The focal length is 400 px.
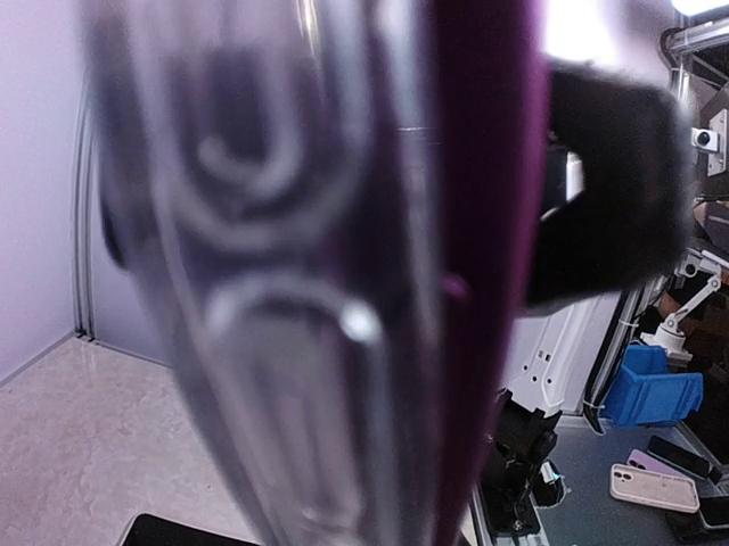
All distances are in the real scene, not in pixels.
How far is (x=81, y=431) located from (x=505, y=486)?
0.56 metres

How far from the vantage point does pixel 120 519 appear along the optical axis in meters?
0.32

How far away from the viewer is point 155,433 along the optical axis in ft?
1.52

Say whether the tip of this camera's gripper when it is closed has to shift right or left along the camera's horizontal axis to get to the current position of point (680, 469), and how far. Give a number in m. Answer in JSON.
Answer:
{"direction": "right", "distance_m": 0.565}

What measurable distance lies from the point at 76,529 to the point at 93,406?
0.22 meters

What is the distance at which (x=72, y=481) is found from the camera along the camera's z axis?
0.34 metres

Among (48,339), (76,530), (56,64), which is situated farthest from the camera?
(48,339)

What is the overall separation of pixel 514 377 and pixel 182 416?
0.45 m

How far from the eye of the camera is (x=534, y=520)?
41.7 centimetres

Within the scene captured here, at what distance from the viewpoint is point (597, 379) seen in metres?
0.66

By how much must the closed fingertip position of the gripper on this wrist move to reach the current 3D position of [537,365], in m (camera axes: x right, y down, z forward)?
(0.202, 0.059, 0.345)

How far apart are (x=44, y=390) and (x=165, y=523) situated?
1.050 feet

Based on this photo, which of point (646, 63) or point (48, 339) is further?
point (48, 339)

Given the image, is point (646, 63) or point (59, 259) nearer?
point (646, 63)

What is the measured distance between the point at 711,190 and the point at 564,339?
0.52m

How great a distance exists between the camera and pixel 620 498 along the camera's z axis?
0.45m

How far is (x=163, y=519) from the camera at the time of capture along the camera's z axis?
0.33 metres

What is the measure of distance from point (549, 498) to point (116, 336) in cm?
81.7

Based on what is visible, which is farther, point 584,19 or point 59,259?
point 59,259

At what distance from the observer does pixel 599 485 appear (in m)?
0.49

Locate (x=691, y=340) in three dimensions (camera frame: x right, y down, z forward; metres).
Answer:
(1.145, 0.236, 1.074)

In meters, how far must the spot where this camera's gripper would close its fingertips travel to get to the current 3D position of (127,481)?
0.44

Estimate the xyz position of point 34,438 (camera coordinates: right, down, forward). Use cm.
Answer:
(-43.2, 21.5, 36.8)

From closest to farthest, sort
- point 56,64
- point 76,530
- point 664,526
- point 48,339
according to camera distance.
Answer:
point 76,530 < point 664,526 < point 56,64 < point 48,339

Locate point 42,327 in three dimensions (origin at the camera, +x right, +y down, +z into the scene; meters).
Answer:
(-0.582, 0.097, 0.558)

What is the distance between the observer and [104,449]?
1.316ft

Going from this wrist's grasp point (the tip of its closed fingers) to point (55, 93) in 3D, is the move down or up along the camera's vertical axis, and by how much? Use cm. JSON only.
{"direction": "up", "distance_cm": 34.8}
